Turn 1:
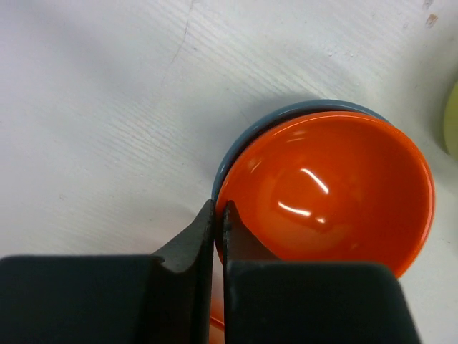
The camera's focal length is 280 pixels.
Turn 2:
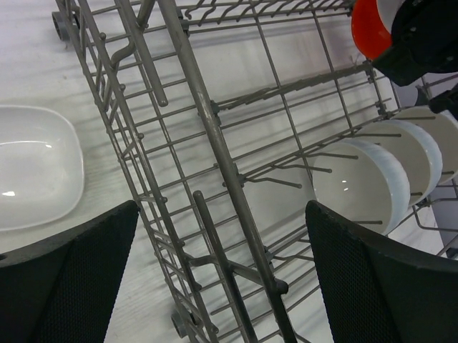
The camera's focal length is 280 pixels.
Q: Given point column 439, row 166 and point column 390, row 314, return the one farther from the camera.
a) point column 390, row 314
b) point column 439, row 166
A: b)
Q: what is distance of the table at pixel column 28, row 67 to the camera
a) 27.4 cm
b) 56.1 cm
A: a)
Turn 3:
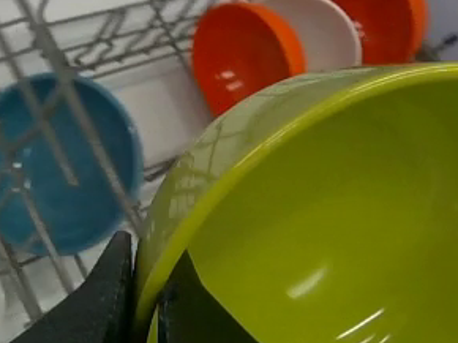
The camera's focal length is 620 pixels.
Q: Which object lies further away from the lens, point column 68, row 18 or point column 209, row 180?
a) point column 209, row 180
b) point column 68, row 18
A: b)
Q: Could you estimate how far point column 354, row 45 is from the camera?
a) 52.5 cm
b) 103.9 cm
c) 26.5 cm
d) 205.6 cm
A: a)
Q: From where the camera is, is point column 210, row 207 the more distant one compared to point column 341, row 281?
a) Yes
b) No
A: b)
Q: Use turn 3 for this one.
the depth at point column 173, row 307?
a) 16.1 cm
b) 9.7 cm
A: b)
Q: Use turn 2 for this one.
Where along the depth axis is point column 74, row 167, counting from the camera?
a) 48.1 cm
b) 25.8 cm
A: b)
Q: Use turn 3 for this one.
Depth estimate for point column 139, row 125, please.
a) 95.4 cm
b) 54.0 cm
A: b)
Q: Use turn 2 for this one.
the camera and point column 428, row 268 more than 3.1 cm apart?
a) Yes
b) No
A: a)
